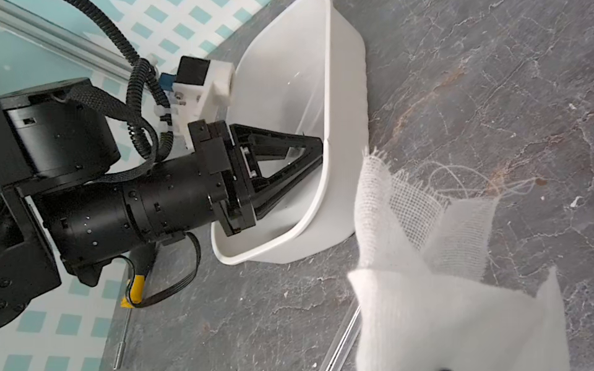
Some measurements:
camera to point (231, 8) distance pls Its depth is about 764 millimetres.
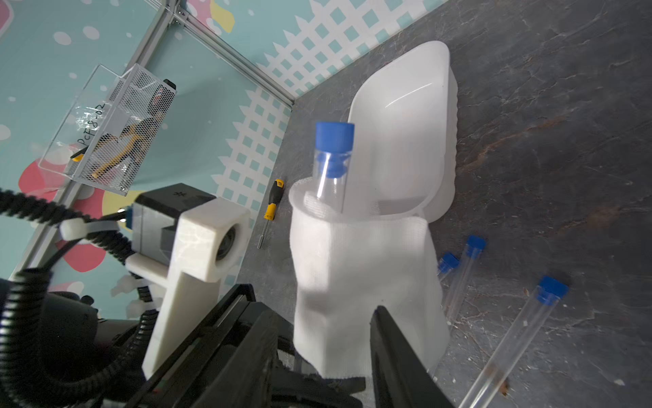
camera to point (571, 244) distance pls Its depth is about 198 millimetres.
